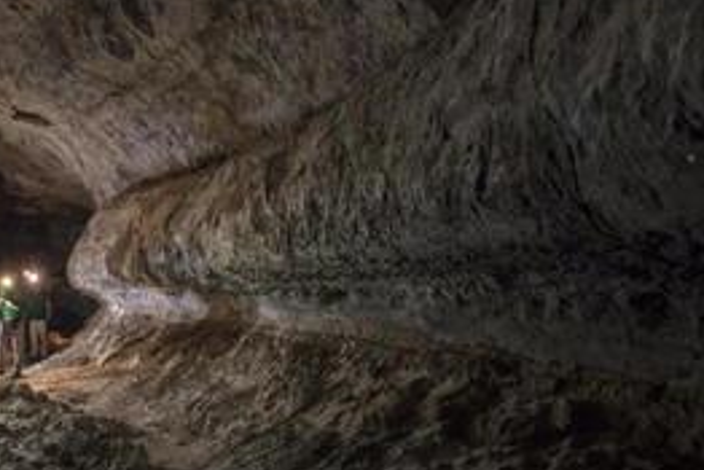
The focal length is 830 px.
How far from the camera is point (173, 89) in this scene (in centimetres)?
717

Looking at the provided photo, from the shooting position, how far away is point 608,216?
2948 millimetres

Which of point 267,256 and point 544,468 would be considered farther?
point 267,256

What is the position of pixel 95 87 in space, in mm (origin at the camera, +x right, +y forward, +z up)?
(-2539, 7999, 1454)

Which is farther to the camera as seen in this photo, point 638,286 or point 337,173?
point 337,173

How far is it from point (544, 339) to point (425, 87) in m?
1.31

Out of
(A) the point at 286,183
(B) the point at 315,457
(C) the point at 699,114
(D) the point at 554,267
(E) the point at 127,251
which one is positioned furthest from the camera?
(E) the point at 127,251

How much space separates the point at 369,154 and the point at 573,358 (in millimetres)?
1512

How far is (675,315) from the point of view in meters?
3.23

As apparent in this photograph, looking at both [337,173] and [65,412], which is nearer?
[337,173]

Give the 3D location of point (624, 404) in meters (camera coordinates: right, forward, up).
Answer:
(1.06, 3.37, -0.67)

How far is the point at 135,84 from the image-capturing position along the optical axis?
7.48 metres

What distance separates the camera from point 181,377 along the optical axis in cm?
709

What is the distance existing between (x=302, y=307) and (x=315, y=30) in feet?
6.74

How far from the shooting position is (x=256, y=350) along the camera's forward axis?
654 centimetres

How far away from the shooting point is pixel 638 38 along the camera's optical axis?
2.50m

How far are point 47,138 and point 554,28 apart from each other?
8.84 meters

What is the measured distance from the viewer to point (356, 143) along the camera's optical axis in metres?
4.67

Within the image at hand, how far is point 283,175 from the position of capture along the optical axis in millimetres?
5595

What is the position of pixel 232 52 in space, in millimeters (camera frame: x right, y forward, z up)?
(-883, 6017, 1331)

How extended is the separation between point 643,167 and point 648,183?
63 mm

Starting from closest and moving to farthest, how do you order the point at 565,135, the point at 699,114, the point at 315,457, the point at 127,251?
the point at 699,114
the point at 565,135
the point at 315,457
the point at 127,251

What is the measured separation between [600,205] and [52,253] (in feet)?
51.4
